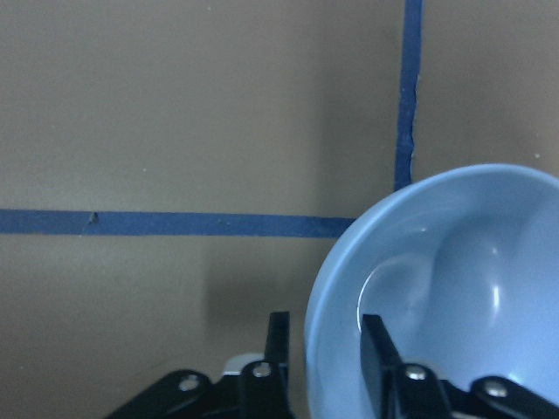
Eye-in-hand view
[INFO] the small round glossy light-blue bowl at (x=464, y=278) distance from viewpoint: 19.0 cm
[INFO] the spot at (x=208, y=344) depth estimate: 19.1 cm
[INFO] measured depth of the spot at (x=198, y=133): 18.3 cm
